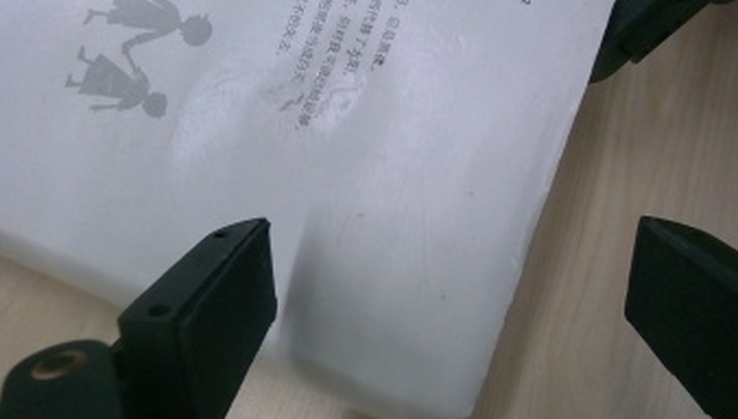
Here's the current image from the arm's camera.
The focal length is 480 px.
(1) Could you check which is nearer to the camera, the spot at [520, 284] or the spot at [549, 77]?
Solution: spot at [549, 77]
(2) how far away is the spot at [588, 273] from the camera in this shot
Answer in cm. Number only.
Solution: 15.6
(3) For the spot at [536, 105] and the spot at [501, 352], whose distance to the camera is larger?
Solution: spot at [501, 352]
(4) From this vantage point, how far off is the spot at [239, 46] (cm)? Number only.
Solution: 13.2
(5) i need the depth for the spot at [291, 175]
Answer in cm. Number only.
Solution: 12.4
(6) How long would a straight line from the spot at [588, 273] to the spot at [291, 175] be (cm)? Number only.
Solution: 10.4
